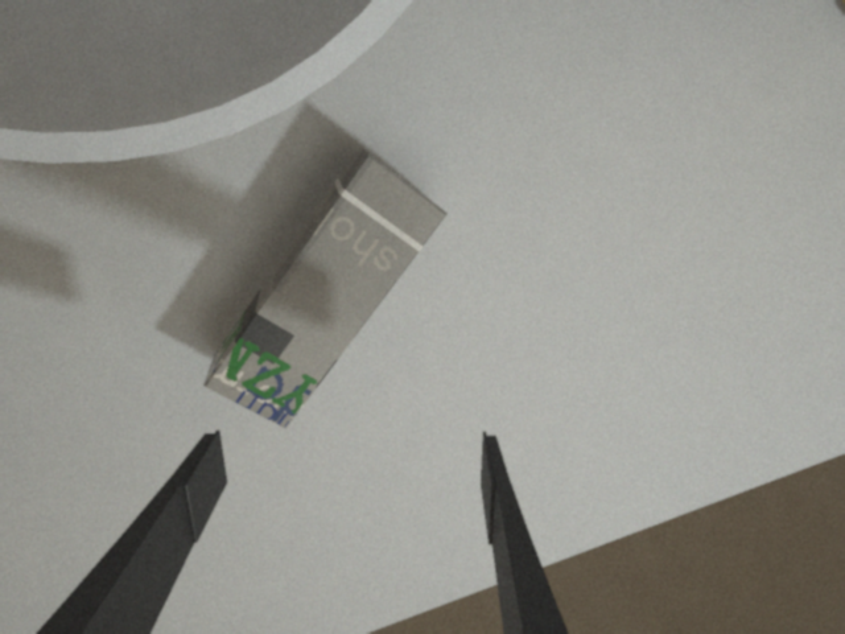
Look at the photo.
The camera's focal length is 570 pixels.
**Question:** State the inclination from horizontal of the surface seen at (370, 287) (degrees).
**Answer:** 0

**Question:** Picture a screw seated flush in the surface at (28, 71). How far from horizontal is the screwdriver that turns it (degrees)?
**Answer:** 26

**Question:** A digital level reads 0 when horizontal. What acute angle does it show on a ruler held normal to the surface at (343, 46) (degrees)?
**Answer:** 90

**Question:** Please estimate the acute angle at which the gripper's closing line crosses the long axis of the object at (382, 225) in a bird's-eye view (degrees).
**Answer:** 52

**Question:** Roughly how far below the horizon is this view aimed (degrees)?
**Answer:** 67

